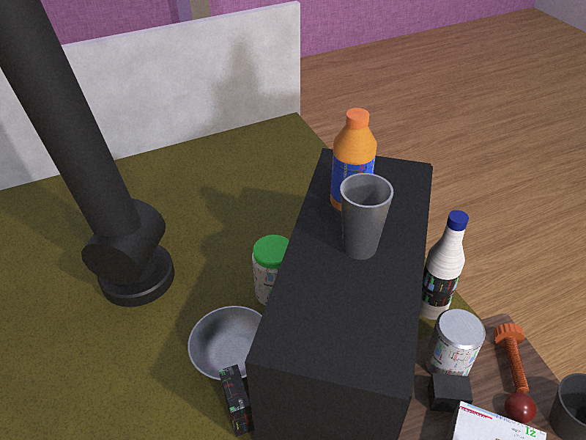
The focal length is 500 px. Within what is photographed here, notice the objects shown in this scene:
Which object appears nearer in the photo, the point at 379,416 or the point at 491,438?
the point at 379,416

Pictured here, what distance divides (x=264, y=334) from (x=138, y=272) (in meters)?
0.37

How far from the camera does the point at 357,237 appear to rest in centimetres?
63.1

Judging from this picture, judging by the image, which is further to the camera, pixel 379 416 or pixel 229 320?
pixel 229 320

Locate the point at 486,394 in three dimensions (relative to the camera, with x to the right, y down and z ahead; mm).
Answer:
(312, 281, 799)

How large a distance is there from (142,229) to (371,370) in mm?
504

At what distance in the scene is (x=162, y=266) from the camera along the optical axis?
0.96 m

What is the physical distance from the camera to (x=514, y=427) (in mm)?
695

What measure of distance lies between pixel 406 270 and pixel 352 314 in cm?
10.3

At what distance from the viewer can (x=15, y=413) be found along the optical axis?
0.79 meters

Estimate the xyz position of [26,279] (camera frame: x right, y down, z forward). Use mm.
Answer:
(-526, 118, 980)

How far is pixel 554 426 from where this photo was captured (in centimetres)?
75.0

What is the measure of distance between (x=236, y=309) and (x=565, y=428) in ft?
1.77

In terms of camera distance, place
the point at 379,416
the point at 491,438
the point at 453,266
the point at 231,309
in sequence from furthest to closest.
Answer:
the point at 231,309 → the point at 453,266 → the point at 491,438 → the point at 379,416

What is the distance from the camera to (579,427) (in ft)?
2.28

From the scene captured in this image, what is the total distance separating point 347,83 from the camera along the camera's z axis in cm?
282.2

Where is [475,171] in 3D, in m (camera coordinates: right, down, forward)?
(0.821, -0.220, 2.239)

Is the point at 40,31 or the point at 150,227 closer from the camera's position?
the point at 40,31

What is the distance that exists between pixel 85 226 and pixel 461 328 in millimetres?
798

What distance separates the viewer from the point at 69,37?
2.44 meters

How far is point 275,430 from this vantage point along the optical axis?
2.181 feet

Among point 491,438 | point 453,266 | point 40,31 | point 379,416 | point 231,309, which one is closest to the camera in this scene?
point 379,416

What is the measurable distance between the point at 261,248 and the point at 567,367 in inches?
47.30
